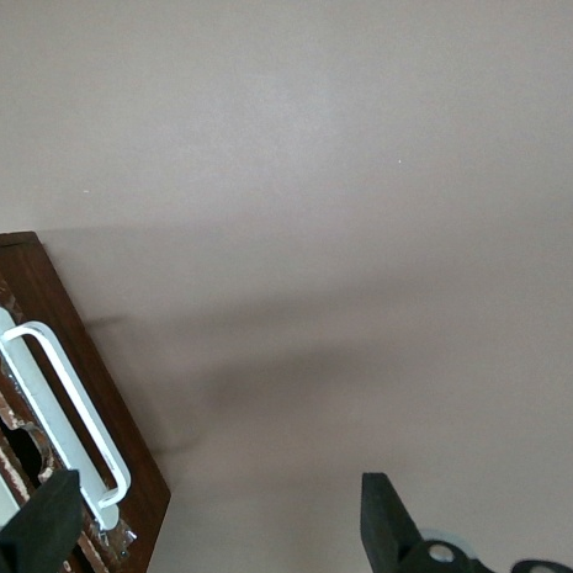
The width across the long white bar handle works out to 1.6 in.
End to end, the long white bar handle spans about 6.8 in.
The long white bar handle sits 16.3 in from the camera.
